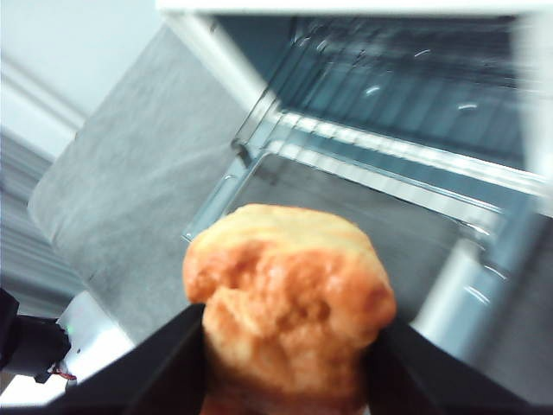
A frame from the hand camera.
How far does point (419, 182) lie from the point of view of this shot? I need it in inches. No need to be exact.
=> Roughly 14 in from the viewpoint.
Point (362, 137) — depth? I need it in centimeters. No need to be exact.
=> About 36 cm.
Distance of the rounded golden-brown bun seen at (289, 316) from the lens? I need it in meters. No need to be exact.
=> Roughly 0.08 m.
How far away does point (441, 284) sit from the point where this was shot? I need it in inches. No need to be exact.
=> Estimated at 12 in.
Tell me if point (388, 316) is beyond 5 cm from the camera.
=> yes
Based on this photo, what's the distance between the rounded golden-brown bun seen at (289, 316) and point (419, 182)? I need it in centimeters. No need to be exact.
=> roughly 29 cm
